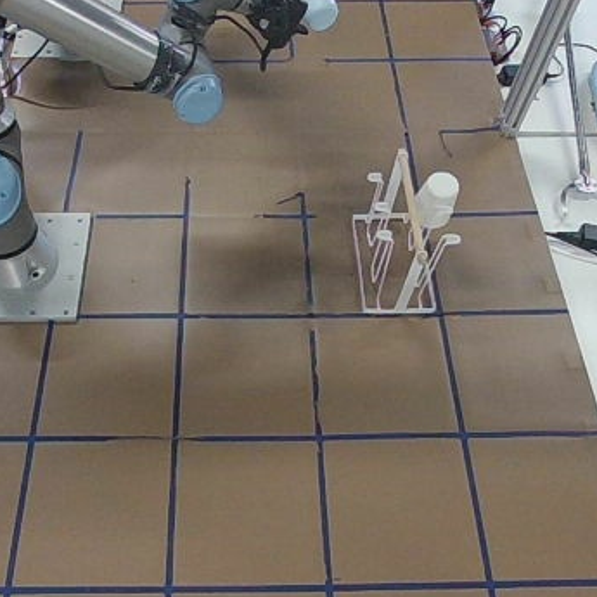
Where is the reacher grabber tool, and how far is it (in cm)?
(585, 186), 141.2 cm
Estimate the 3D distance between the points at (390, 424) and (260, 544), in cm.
29.4
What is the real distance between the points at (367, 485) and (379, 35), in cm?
114.6
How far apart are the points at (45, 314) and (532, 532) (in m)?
0.90
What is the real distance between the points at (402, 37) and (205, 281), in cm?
87.1
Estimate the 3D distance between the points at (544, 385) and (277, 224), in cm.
57.9
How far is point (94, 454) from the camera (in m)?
1.05
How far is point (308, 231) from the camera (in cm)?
127.6
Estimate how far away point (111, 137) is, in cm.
141.2
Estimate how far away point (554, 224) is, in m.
1.37
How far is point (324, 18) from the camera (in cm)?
114.8
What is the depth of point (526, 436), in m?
1.06
